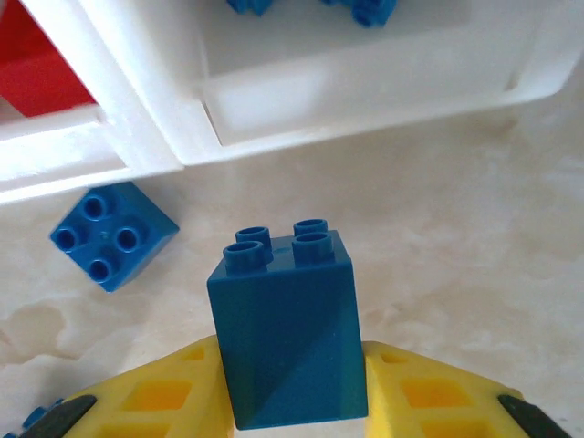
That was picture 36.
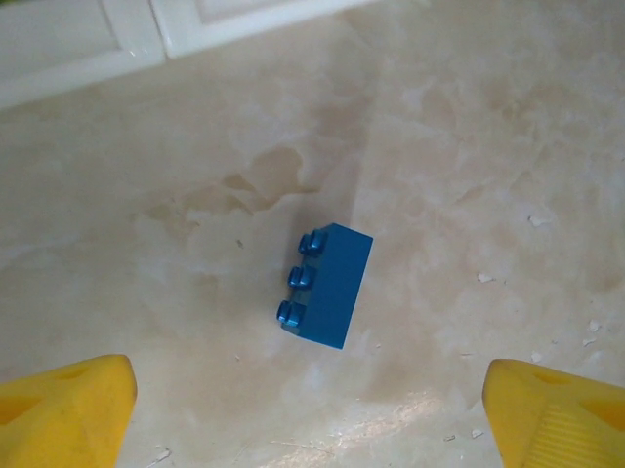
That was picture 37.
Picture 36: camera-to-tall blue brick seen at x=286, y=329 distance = 7.7 centimetres.
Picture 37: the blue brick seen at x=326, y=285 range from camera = 15.4 centimetres.
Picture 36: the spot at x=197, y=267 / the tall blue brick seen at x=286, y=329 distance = 8.5 centimetres.
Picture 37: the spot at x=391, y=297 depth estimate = 19.4 centimetres.
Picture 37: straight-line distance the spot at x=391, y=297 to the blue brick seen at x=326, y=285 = 5.5 centimetres.
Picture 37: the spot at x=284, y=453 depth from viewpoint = 17.1 centimetres.
